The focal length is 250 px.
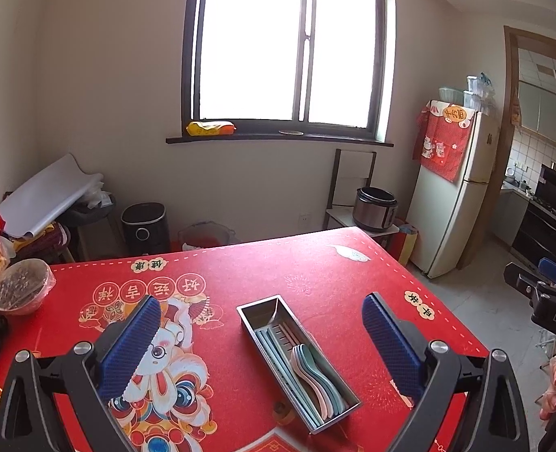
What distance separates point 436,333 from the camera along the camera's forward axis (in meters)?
0.466

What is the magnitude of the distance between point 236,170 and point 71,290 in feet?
3.465

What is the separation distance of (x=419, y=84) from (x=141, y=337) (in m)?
2.204

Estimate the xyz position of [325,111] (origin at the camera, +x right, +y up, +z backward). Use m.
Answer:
(0.334, 0.776, -1.563)

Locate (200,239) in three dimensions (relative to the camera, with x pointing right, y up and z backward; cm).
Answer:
(-43.2, -7.4, -134.4)

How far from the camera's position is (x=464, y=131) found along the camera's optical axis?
1.282 metres

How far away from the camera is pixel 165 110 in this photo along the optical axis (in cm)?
105.6

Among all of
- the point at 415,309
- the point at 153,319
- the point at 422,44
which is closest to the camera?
the point at 153,319

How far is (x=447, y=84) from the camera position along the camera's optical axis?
156.1cm

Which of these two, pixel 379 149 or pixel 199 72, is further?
pixel 379 149

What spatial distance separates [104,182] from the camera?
42.23 inches

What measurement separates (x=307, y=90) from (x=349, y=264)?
1187 mm

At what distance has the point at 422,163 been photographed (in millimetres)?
1701

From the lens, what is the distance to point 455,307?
1503 millimetres

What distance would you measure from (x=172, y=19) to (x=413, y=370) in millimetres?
1426

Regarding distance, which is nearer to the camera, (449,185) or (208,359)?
(208,359)

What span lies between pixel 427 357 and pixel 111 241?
1.462 meters

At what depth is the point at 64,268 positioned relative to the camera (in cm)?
51.3

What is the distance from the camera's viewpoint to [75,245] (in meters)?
0.866

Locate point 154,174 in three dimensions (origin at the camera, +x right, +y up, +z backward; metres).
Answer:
(-0.640, 0.270, -1.177)

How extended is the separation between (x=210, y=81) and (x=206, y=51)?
180 millimetres

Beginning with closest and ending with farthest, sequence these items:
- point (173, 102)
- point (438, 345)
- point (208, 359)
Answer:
point (438, 345) < point (208, 359) < point (173, 102)

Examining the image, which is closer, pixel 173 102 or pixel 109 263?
pixel 109 263
